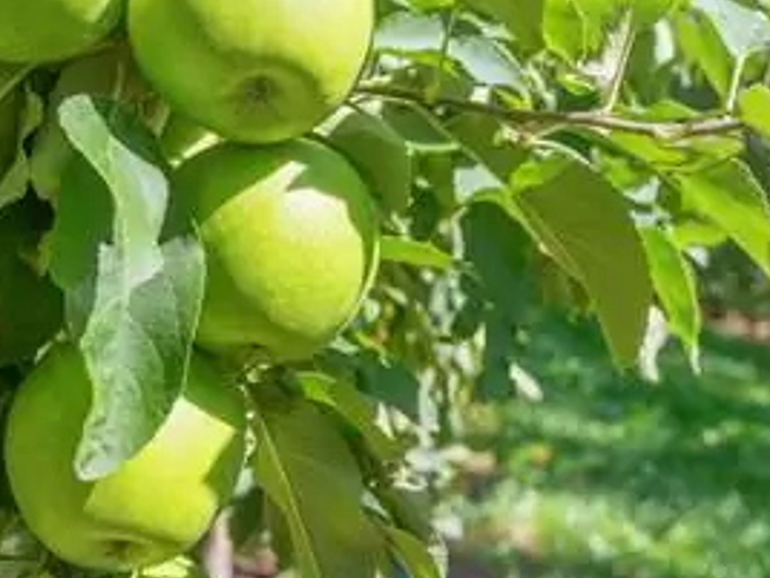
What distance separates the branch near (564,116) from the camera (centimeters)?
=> 82.1
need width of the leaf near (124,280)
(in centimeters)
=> 4.1
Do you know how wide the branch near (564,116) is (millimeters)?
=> 5
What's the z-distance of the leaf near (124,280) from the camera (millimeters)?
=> 700
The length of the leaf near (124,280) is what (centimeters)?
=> 9.9
